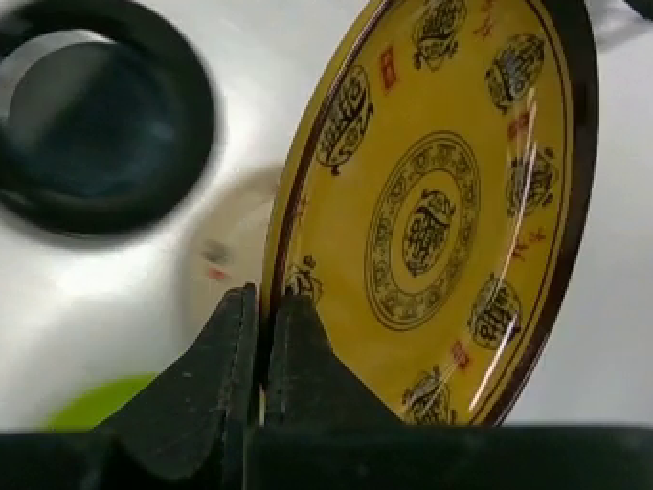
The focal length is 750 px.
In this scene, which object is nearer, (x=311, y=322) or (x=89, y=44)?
(x=311, y=322)

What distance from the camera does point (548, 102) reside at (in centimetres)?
22.6

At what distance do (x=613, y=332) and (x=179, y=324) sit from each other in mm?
333

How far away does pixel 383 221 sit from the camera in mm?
191

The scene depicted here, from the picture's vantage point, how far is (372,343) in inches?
7.89

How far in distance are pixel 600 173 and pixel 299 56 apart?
10.37 inches

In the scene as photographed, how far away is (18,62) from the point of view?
41.7 cm

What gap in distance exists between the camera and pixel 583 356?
0.554m

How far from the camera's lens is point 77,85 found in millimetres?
429

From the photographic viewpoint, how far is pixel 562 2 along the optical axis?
0.676 ft

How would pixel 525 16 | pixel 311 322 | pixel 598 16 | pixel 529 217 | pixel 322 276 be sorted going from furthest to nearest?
pixel 598 16 → pixel 529 217 → pixel 525 16 → pixel 322 276 → pixel 311 322

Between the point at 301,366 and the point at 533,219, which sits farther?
the point at 533,219

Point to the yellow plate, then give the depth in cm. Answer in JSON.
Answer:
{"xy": [435, 200], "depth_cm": 20.7}

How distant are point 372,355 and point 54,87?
0.304 metres

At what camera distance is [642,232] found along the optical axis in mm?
606

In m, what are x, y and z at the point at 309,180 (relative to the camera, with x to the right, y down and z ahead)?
(-0.004, -0.013, 0.149)

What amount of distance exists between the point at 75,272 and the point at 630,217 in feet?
1.407

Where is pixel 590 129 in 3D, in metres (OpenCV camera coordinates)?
(0.083, -0.037, 0.237)
